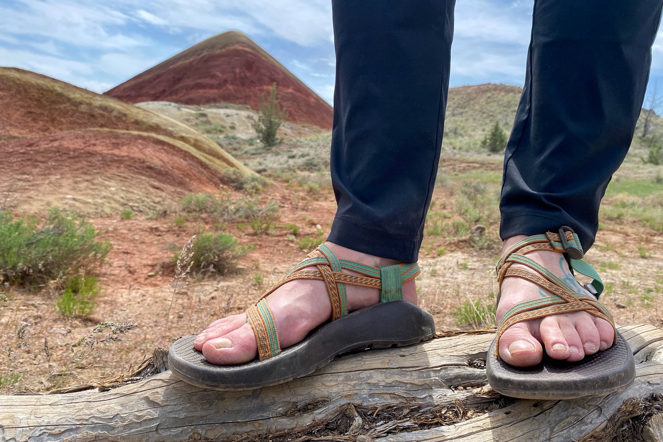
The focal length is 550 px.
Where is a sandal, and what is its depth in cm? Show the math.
Pixel: (325, 336)
Opposite edges: (177, 375), (418, 272)
Size in pixels = √((418 - 177)² + (375 - 272)²) = 262 px
Physical size ≈ 25.0 cm
Depth = focal length · physical size / size in pixels = 550 · 25.0 / 262 = 52.5 cm
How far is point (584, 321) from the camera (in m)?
0.491
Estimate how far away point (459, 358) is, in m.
0.565
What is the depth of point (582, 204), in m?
0.542
